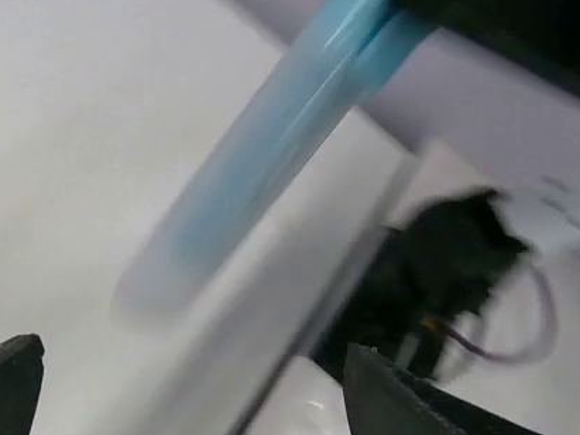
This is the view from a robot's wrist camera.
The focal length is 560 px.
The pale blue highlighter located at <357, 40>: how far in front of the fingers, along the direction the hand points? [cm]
Estimated 3.0 centimeters.
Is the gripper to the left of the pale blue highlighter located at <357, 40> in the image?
Yes
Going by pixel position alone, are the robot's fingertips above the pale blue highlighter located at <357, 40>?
No.
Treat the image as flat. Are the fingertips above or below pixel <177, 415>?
The fingertips appear above pixel <177, 415> in the image.
